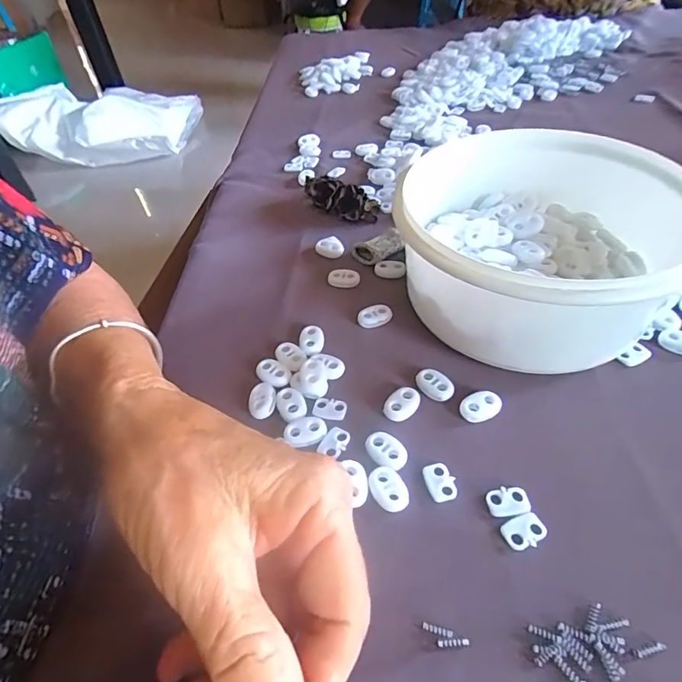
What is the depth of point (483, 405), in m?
0.240
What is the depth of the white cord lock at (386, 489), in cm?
21.5
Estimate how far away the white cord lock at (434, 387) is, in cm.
25.5
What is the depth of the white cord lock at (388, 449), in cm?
22.9
